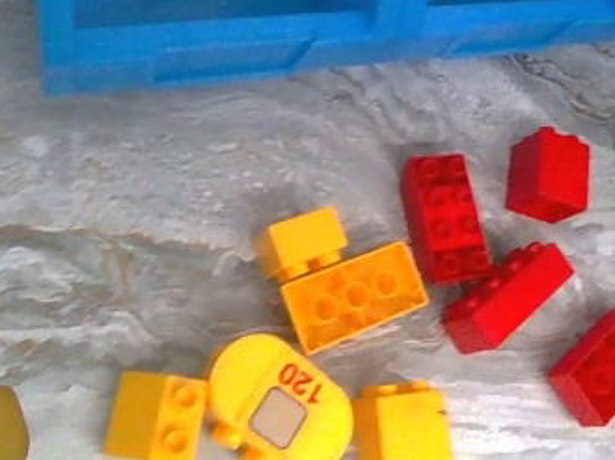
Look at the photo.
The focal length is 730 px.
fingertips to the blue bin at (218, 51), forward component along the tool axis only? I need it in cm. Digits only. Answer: 22.8
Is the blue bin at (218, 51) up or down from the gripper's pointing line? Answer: down
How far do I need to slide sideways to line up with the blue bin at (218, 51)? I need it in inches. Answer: 2.8 left
